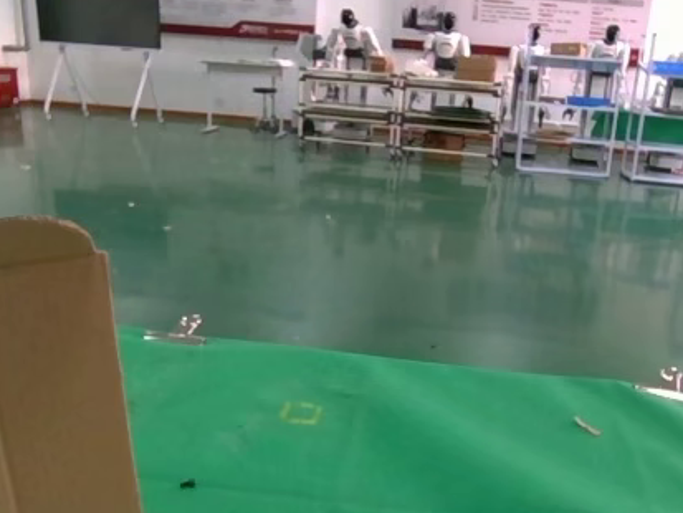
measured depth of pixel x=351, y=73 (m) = 5.502
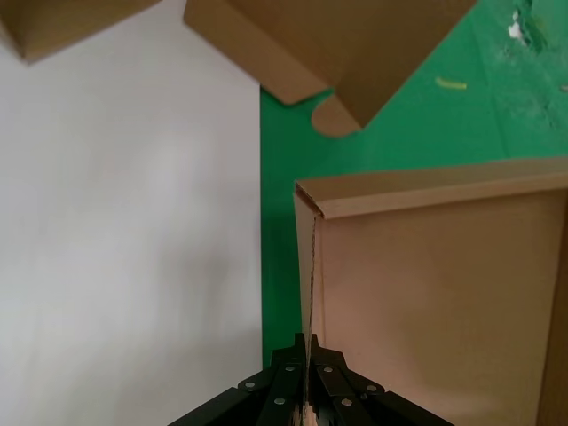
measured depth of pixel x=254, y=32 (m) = 0.333
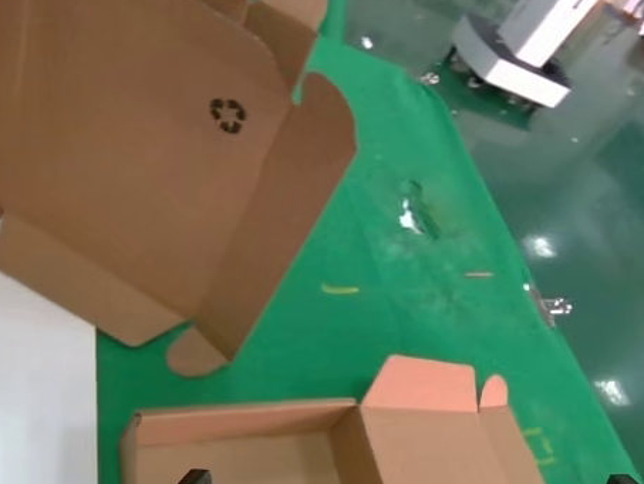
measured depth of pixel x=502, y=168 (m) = 2.633
